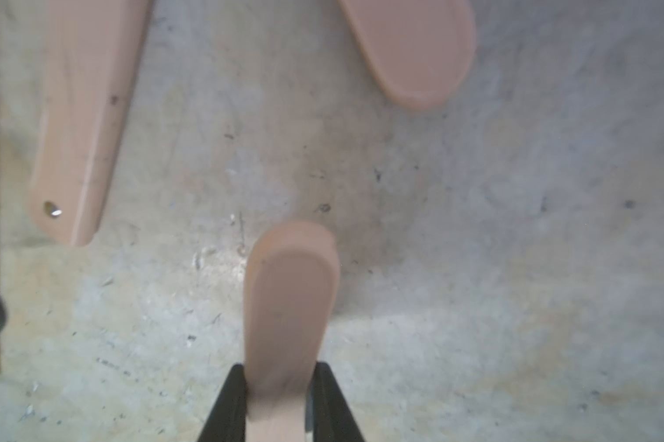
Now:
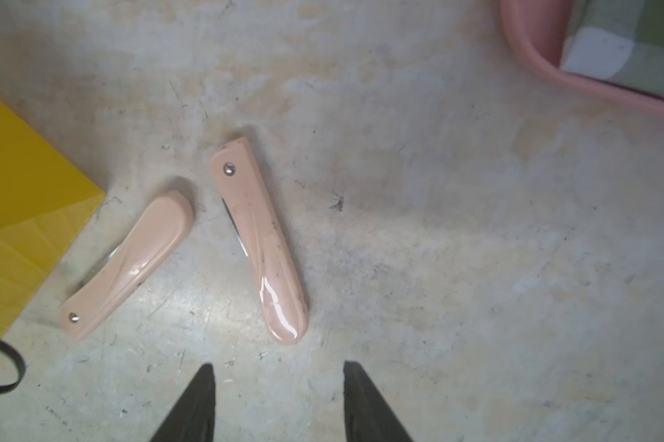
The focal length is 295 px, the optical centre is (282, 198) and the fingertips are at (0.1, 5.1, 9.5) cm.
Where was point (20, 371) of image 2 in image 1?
out of view
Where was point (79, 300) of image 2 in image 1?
[46, 177]
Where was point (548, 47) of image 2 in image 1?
out of view
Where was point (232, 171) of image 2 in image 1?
out of view
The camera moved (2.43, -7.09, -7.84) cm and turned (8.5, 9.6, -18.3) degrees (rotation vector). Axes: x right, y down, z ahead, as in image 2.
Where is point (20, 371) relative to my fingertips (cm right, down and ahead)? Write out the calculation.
Same point in image 1: out of view, so can't triangulate
Estimated depth ≈ 14.7 cm
Right of the camera ≈ -13.1 cm
Down from the camera ≈ 8.1 cm
From the fingertips = (right, down, depth) - fingertips = (-13.1, 8.1, 14.7) - (0.1, 5.1, 9.5) = (-13.2, 3.0, 5.2) cm
Between the fingers? no
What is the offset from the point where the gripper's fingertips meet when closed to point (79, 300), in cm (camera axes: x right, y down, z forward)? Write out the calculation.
Same point in image 1: (46, 177)
Lens distortion: small
With the camera's turn undone = (46, 177) rotated by (-8.5, -9.6, 18.3) degrees = (-26, 128)
Disparity in y = 128 - 300 = -172 px
Pixels from centre = 128 - 198 = -70 px
Depth = (focal length · move down - pixels from centre · move ahead) / disparity = (295 · (-7.09) - (-70) · (-7.84)) / (-172) = (-2091.55 - 548.8) / (-172) = -2640.35 / (-172) = 15.4 cm
Right of the camera ≈ -10.6 cm
Down from the camera ≈ 5.0 cm
From the fingertips = (right, down, depth) - fingertips = (-10.6, 5.0, 15.4) - (0.1, 5.1, 9.5) = (-10.7, -0.1, 5.9) cm
Between the fingers? no
